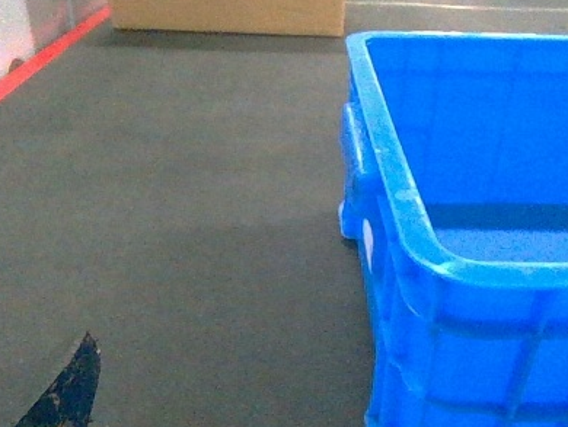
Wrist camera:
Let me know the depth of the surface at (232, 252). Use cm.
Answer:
51.6 cm
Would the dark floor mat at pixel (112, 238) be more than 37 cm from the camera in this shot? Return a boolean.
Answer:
true
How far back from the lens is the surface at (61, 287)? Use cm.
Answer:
47.5 cm
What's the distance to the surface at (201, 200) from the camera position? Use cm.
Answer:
59.8 cm
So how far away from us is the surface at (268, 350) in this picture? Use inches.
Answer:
16.2 in
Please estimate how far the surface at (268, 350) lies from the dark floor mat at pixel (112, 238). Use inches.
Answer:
8.0 in
